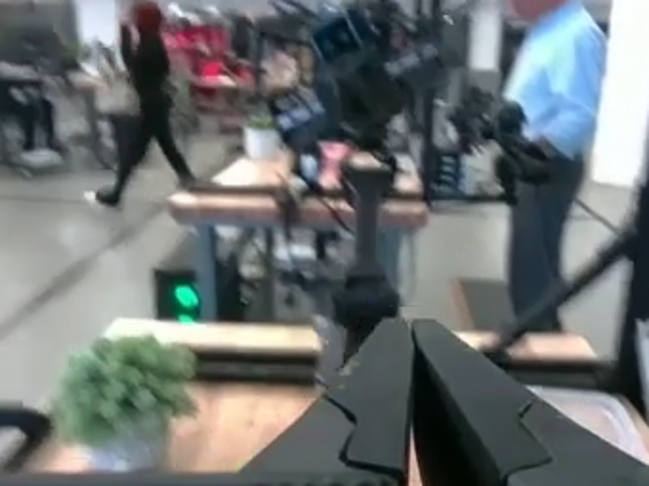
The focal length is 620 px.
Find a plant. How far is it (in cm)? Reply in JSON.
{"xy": [123, 389], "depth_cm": 59.6}
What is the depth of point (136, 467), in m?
0.631
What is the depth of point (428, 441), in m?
0.088
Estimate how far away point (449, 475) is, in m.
0.079
